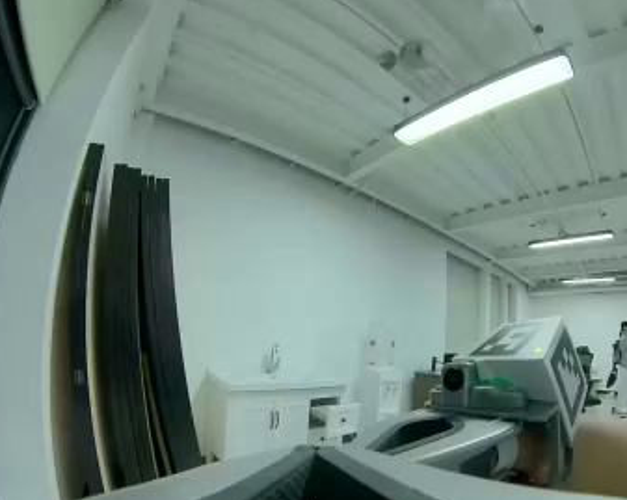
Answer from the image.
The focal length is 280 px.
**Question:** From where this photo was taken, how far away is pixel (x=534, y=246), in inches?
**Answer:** ~142.5 inches

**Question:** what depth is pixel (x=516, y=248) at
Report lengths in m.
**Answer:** ~4.207 meters

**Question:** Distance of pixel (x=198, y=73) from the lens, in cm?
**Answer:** ~188.8 centimeters

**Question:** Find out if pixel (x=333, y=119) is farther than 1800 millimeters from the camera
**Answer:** Yes

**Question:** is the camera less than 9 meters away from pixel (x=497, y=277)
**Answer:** Yes

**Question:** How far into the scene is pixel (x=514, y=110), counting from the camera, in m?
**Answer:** ~1.850 meters

